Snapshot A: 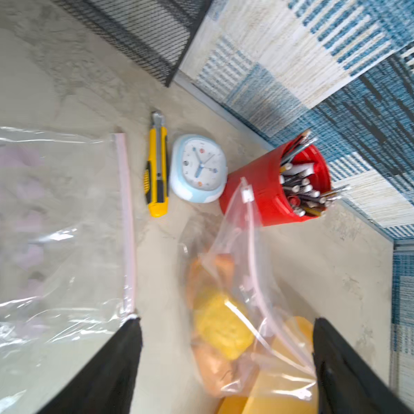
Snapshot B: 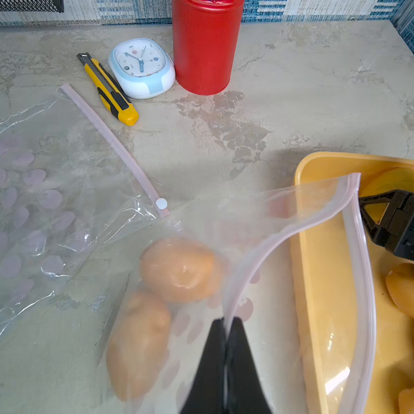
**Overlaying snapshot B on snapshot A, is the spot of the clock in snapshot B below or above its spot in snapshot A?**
Above.

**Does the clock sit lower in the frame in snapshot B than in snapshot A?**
No.

